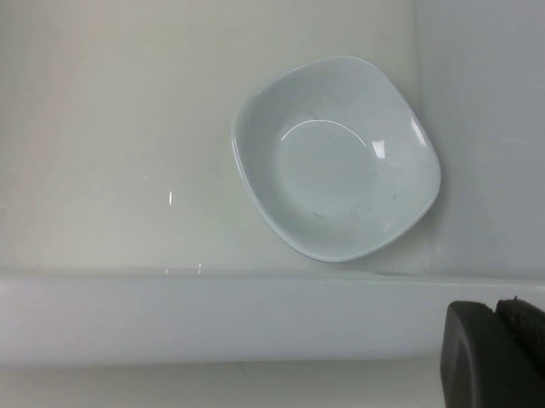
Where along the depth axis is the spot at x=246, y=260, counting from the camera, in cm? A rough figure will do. 32
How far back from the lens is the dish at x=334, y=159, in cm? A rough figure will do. 35
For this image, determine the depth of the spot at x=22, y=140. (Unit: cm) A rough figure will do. 31
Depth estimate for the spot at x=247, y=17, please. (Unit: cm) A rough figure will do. 37
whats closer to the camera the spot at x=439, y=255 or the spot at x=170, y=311 spot at x=170, y=311
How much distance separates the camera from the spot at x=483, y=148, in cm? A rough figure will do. 31
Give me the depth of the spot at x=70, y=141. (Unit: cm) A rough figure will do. 32
